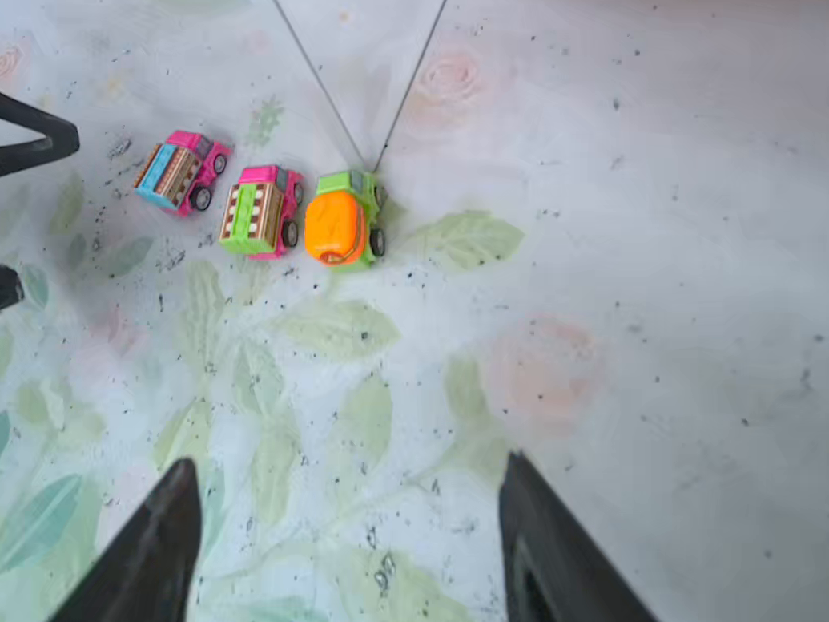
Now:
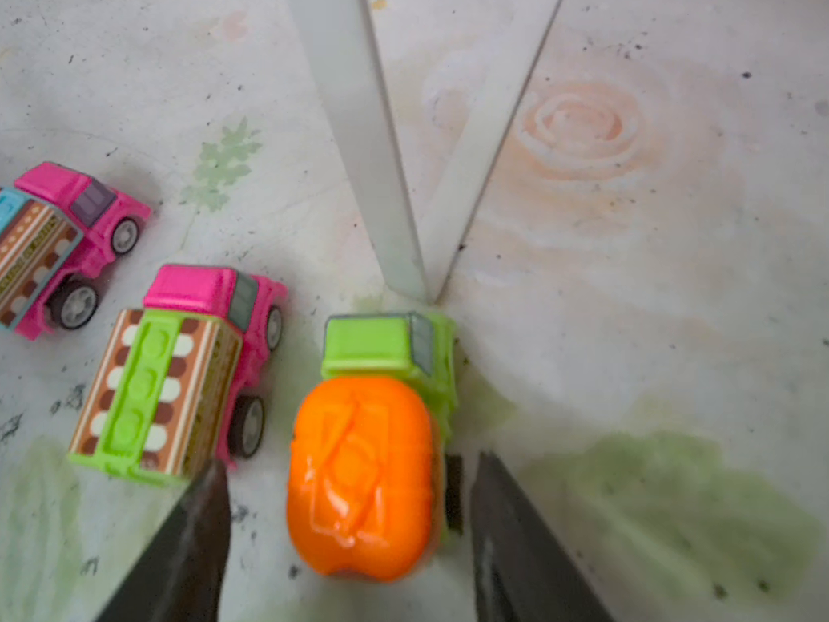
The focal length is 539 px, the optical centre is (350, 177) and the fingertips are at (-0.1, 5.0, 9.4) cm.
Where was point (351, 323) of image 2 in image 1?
[326, 177]
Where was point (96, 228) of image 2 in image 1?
[206, 159]
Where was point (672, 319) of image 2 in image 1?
[478, 163]
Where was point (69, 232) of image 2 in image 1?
[195, 161]
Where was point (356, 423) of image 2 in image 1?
[327, 210]
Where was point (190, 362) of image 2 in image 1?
[262, 200]
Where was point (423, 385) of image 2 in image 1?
[356, 196]
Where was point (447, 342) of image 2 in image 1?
[371, 183]
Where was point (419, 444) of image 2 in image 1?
[351, 212]
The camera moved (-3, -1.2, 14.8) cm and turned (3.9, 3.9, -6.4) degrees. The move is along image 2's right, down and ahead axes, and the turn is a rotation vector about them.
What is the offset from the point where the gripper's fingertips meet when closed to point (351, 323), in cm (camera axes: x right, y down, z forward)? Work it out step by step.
In image 1: (326, 177)
Lens distortion: small, but non-square pixels can throw off triangulation
Estimated depth ≈ 10.9 cm
Right of the camera ≈ 0.0 cm
Down from the camera ≈ 2.7 cm
Offset = (right, down, depth) - fingertips = (0.0, 2.7, 10.9) - (-0.1, 5.0, 9.4) = (0.1, -2.3, 1.5) cm
Between the fingers? no
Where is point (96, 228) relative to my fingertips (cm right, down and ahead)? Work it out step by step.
In image 1: (206, 159)
Lens distortion: small
Corrected for the turn = (206, 159) rotated by (-3.9, -3.9, 6.4) degrees = (167, 177)
Disparity in x = 167 - 96 = 71 px
Pixels from centre = 167 - 350 = -183 px
Depth = (focal length × move right - pixels from centre × move ahead) / disparity = (539 × (-3) - (-183) × 14.8) / 71 = (-1617 - (-2708.4)) / 71 = 1091.4 / 71 = 15.4 cm
Right of the camera ≈ -7.2 cm
Down from the camera ≈ 1.3 cm
Offset = (right, down, depth) - fingertips = (-7.2, 1.3, 15.4) - (-0.1, 5.0, 9.4) = (-7.1, -3.7, 6.0) cm
Between the fingers? no
